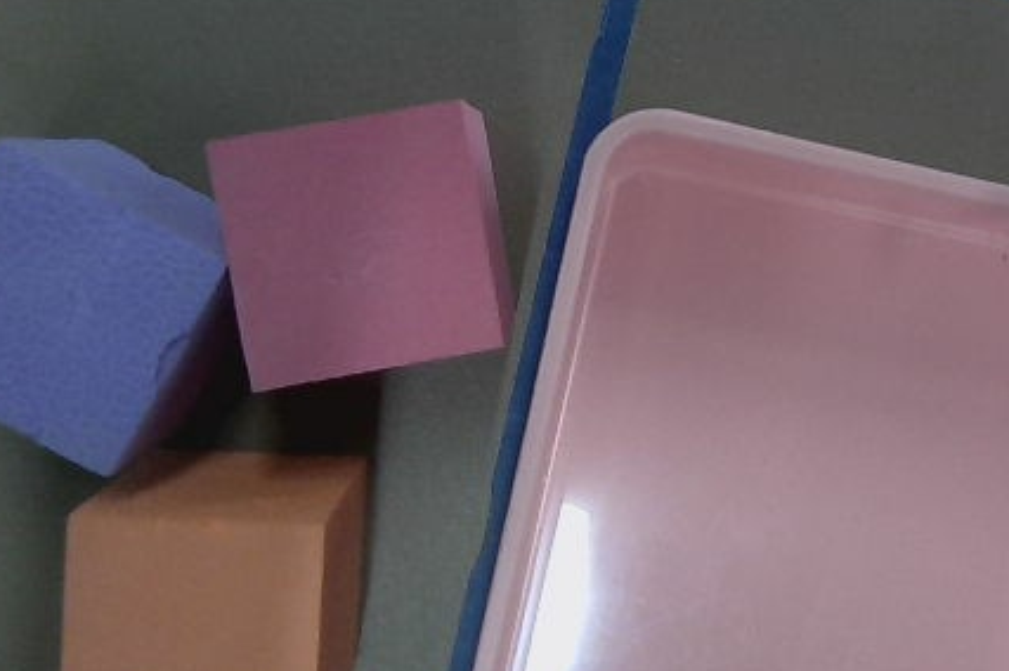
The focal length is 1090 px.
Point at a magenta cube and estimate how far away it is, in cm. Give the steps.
Pixel: (362, 235)
Edges: (231, 266), (496, 220)
Apparent span = sqrt((496 - 231)^2 + (266 - 220)^2) = 269 px
Real span ≈ 6.0 cm
Depth = focal length * real span / apparent span = 1090 * 6.0 / 269 = 24.3 cm
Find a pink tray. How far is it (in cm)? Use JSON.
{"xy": [941, 494], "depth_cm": 32.6}
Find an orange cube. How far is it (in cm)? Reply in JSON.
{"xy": [211, 613], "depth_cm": 25.3}
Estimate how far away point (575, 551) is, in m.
0.319
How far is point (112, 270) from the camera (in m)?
0.245
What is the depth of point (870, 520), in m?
0.325
